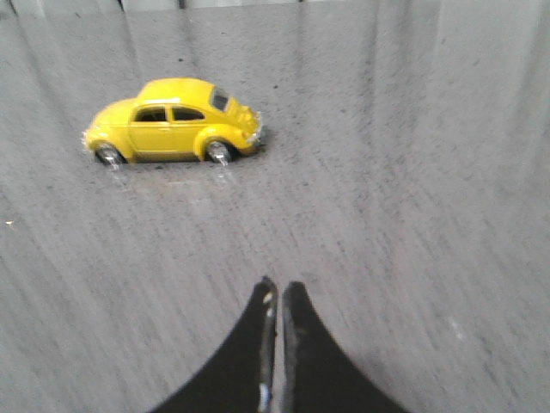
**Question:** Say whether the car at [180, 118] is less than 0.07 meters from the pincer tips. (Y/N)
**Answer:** N

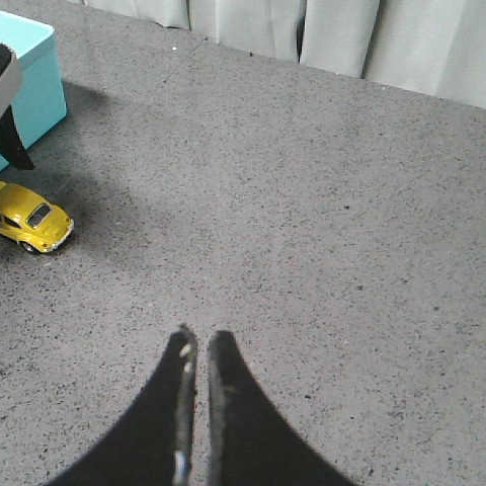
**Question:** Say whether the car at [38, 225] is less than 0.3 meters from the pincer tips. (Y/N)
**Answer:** N

